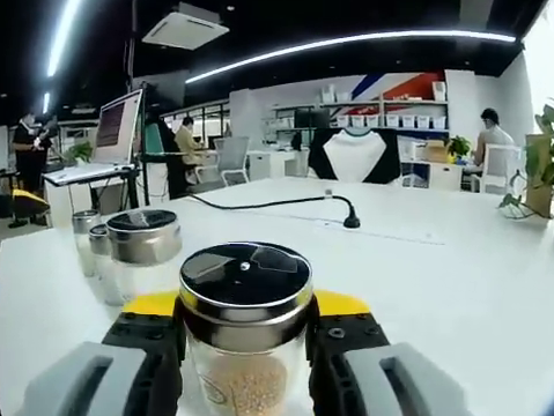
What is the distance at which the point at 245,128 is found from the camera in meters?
5.59

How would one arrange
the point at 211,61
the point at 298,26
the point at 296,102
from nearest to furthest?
the point at 298,26 < the point at 211,61 < the point at 296,102

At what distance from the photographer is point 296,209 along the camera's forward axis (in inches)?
25.05

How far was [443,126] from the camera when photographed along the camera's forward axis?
11.893ft

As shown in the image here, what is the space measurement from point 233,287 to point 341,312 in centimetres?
4.1

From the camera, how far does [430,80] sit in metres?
3.68

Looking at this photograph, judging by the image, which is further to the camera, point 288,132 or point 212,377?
point 288,132

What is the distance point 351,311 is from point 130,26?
0.73m

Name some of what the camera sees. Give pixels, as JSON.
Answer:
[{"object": "white table", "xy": [457, 289]}, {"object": "small glass seasoning bottle", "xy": [245, 370]}]

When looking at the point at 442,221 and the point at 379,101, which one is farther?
the point at 379,101

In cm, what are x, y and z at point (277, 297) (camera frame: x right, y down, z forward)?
(0.1, 3.1, 8.0)

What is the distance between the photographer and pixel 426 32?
2294 millimetres

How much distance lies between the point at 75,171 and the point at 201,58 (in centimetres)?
447.3

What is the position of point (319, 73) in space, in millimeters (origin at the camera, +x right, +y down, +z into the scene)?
(1077, -3067, 4970)

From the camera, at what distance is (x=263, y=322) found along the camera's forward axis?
76 millimetres

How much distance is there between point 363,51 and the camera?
3955 mm

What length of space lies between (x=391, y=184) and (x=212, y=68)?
15.676 feet

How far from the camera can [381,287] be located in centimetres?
28.0
